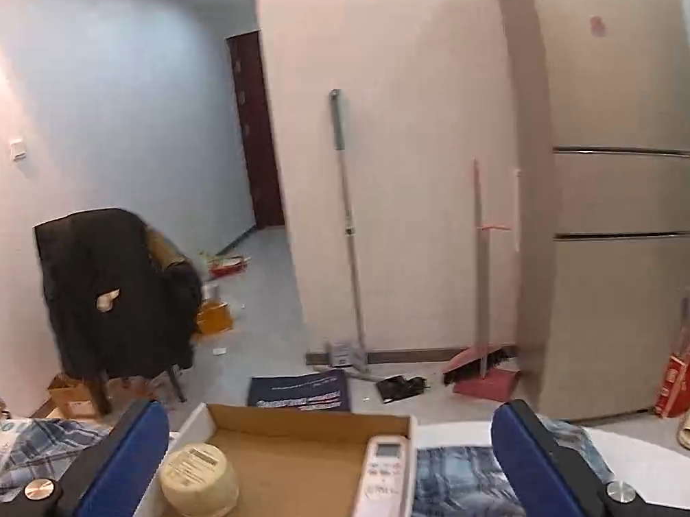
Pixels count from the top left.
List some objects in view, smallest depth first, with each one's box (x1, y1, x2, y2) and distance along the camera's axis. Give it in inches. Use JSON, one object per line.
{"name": "black jacket", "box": [35, 208, 202, 379], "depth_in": 54.6}
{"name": "red dustpan", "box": [443, 160, 519, 402], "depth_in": 58.8}
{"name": "cardboard box", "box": [48, 373, 156, 421], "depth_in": 63.7}
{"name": "orange object", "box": [197, 300, 233, 335], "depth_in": 92.1}

